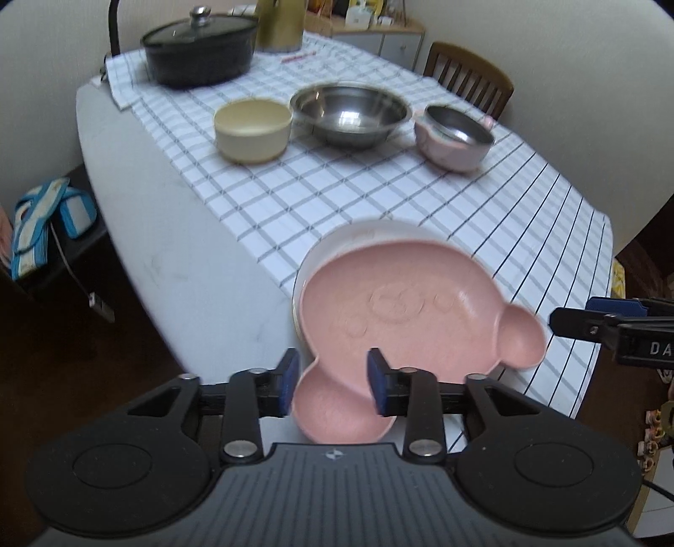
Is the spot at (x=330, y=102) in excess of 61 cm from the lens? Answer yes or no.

No.

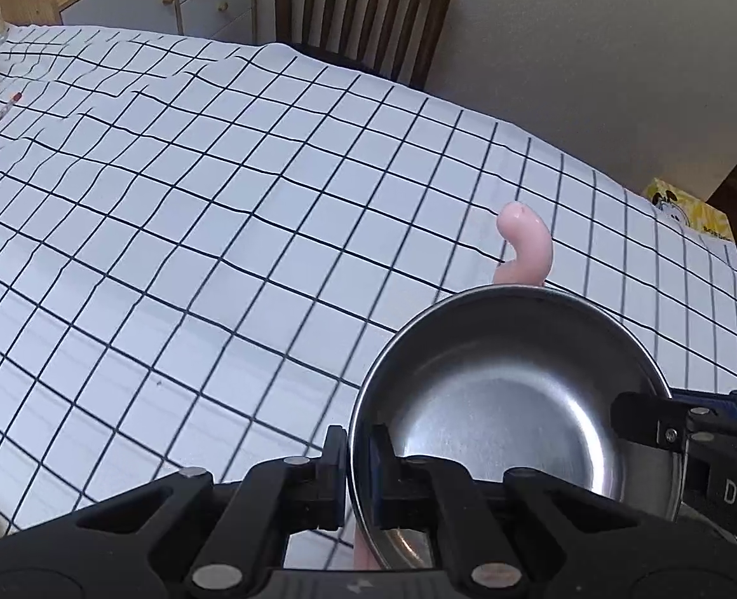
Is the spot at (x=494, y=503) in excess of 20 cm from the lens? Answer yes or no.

No.

